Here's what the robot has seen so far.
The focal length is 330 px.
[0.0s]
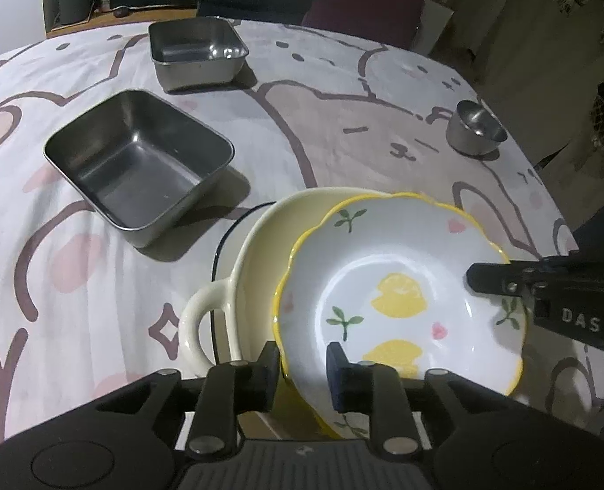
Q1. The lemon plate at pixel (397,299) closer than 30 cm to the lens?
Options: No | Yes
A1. Yes

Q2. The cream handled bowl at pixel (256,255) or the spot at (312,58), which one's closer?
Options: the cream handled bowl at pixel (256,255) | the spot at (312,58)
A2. the cream handled bowl at pixel (256,255)

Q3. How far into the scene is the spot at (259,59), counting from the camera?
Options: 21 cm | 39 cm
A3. 39 cm

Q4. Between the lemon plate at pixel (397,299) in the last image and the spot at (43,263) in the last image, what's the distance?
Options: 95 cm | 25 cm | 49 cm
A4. 25 cm

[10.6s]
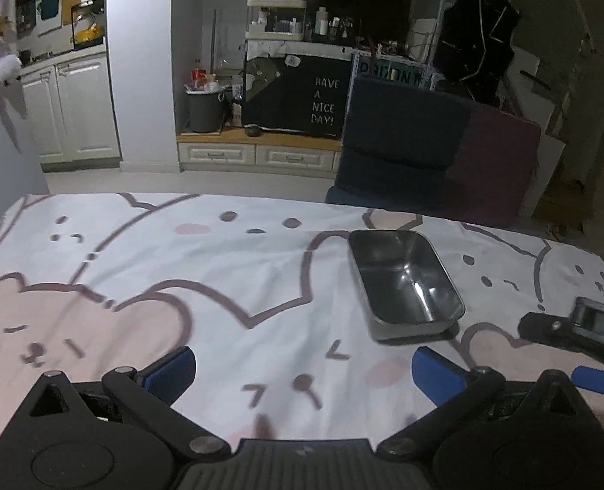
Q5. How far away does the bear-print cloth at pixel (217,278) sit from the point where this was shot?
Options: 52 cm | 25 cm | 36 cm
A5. 36 cm

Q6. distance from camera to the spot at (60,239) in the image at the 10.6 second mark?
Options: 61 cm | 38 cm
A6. 38 cm

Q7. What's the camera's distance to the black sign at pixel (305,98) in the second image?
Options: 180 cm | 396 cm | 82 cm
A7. 180 cm

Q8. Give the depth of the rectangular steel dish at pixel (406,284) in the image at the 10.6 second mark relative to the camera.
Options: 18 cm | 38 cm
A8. 38 cm

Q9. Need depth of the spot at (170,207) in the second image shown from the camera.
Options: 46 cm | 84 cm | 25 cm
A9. 46 cm

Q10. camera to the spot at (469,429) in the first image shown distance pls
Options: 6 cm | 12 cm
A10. 6 cm

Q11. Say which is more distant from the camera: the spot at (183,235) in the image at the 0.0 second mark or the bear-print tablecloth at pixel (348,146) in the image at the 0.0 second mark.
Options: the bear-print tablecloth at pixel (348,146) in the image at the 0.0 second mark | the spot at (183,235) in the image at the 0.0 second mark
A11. the bear-print tablecloth at pixel (348,146) in the image at the 0.0 second mark

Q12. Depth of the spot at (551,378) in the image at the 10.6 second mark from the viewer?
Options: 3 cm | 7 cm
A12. 7 cm

